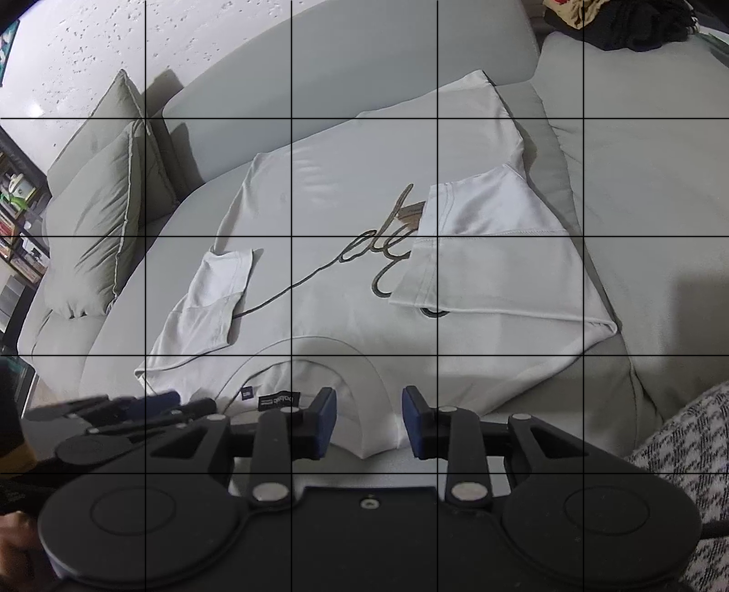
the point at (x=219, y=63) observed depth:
536 millimetres
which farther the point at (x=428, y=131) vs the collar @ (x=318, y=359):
the point at (x=428, y=131)
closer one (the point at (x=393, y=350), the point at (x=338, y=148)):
the point at (x=393, y=350)
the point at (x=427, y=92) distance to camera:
464 millimetres
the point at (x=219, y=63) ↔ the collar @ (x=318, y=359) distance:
727 millimetres
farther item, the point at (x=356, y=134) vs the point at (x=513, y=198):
the point at (x=356, y=134)
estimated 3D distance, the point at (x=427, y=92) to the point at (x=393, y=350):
469 millimetres
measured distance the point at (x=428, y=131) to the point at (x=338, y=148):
142 millimetres
